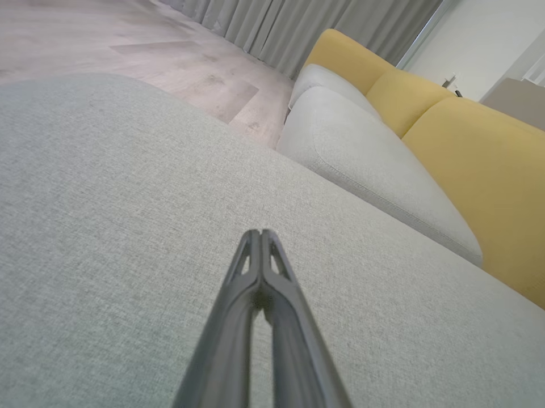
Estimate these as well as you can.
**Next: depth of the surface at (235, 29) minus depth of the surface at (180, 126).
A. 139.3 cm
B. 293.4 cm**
B

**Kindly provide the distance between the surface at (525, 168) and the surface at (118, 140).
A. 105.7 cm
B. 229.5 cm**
A

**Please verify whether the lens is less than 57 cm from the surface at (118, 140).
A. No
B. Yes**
B

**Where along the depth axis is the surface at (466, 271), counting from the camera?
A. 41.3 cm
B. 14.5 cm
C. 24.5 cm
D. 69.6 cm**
A

